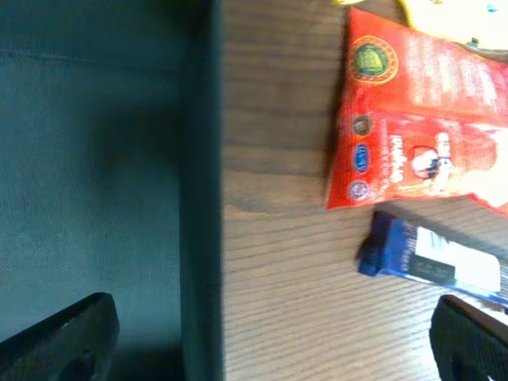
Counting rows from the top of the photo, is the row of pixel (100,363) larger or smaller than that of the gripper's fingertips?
Larger

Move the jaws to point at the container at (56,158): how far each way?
Left 4 inches, then up 1 inch

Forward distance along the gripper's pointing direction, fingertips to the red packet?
Approximately 4 inches

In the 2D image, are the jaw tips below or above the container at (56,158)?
Below

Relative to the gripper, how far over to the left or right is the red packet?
Right 3 inches

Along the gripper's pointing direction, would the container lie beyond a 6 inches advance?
No

